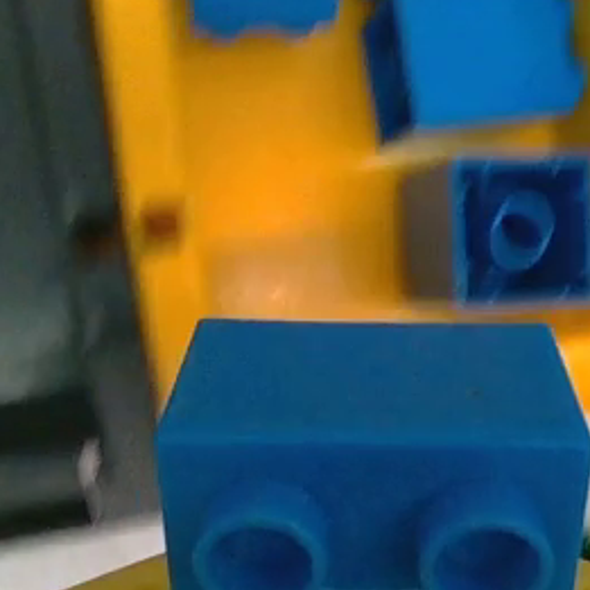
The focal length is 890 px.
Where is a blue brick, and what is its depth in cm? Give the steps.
Position in the image: (371, 487)
Endpoints: (170, 568), (575, 568)
Size in the image = 575 - 170 = 405 px
True size: about 2.9 cm
Depth = focal length * true size / size in the image = 890 * 2.9 / 405 = 6.4 cm
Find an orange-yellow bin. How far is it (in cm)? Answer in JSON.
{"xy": [256, 177], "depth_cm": 21.3}
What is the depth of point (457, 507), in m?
0.061
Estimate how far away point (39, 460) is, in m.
0.164
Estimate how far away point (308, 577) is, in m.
0.063
